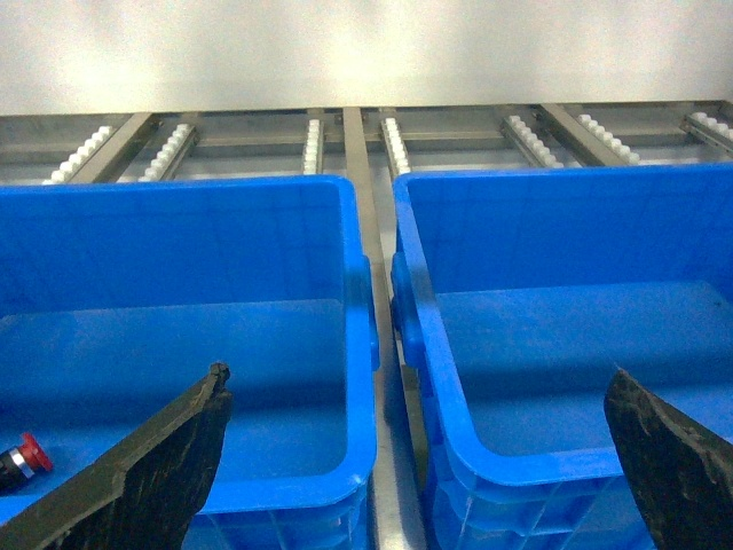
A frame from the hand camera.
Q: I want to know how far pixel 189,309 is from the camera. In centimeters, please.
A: Approximately 53.3 cm.
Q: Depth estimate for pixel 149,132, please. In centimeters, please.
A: 98.4 cm from the camera.
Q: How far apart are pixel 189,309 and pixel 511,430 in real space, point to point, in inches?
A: The distance is about 14.7 in.
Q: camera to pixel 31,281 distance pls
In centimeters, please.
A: About 50.1 cm from the camera.
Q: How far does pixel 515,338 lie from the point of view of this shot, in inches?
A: That's 19.9 in.
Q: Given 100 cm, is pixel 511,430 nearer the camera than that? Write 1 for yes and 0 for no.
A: 1
